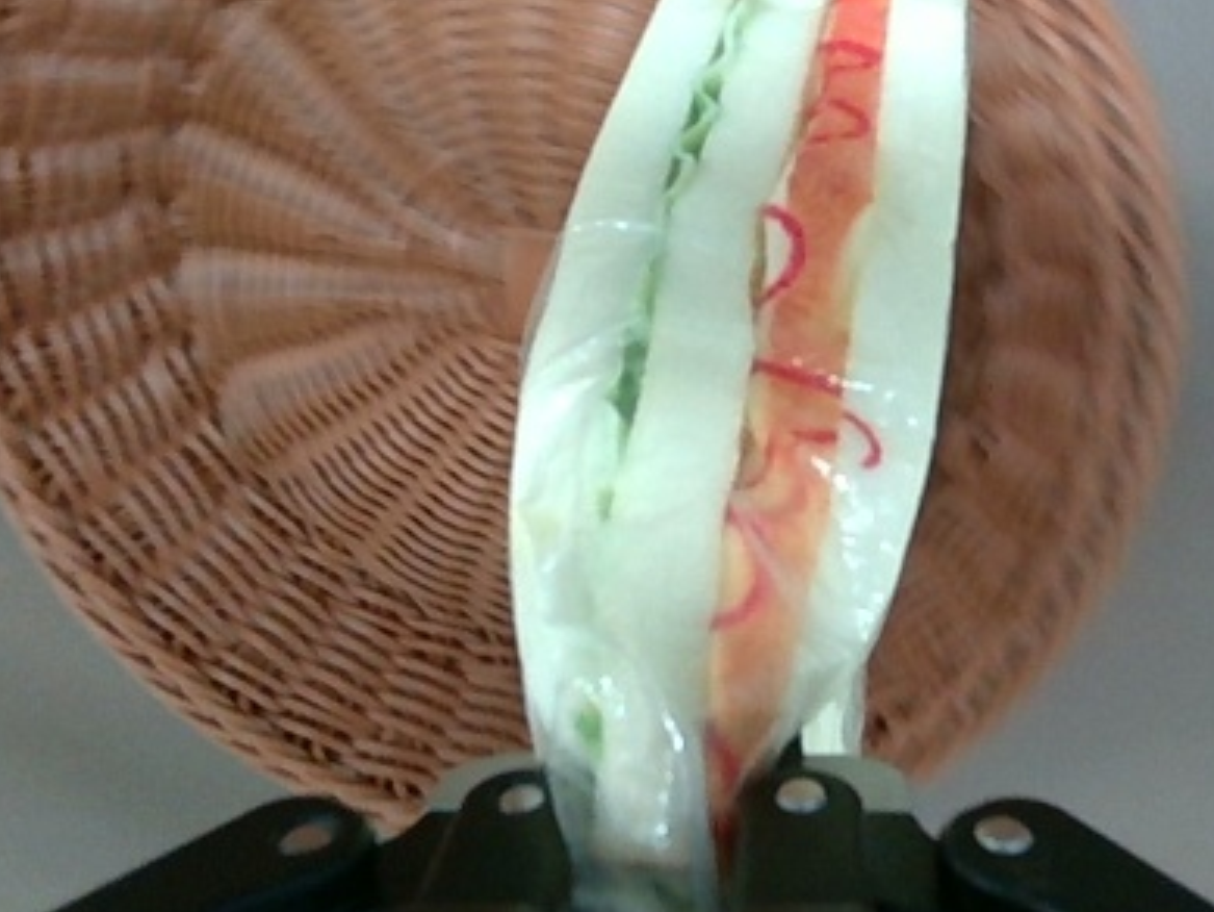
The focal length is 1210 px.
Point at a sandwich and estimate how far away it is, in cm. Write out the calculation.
Position in the image: (734, 395)
Endpoints: (513, 462), (916, 512)
Apparent size = sqrt((916 - 513)**2 + (512 - 462)**2) = 406 px
Actual size ~ 4.8 cm
Distance = focal length * actual size / apparent size = 1210 * 4.8 / 406 = 14.3 cm
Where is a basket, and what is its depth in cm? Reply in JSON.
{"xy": [254, 267], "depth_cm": 32.3}
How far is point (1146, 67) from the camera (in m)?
0.296
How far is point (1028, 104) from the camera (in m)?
0.260
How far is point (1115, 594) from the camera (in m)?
0.335
